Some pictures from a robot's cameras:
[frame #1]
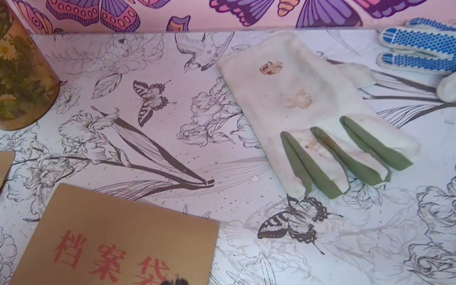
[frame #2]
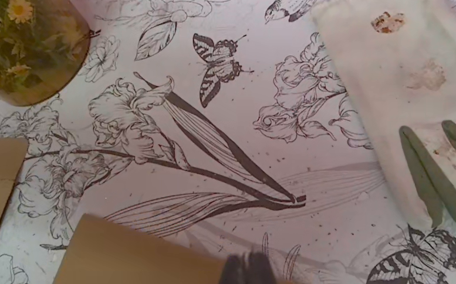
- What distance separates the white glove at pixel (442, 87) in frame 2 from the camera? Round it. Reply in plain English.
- The camera depth at the white glove at pixel (442, 87) in frame 2 is 14 inches.
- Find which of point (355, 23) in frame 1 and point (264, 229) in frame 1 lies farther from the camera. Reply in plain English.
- In terms of distance to the camera, between point (355, 23) in frame 1 and point (264, 229) in frame 1 the larger belongs to point (355, 23) in frame 1.
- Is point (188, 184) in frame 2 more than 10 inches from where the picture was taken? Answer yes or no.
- Yes.
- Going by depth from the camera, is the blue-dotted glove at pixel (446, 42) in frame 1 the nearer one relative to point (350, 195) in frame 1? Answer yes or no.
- No.
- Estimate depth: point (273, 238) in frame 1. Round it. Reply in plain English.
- The camera is separated from point (273, 238) in frame 1 by 12 inches.
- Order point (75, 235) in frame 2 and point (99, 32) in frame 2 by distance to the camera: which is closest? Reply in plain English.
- In the depth comparison of point (75, 235) in frame 2 and point (99, 32) in frame 2, the closer one is point (75, 235) in frame 2.
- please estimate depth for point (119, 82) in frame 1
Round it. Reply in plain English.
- The camera depth at point (119, 82) in frame 1 is 16 inches.
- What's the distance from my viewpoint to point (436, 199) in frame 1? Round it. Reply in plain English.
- Measured from the camera, point (436, 199) in frame 1 is 12 inches away.
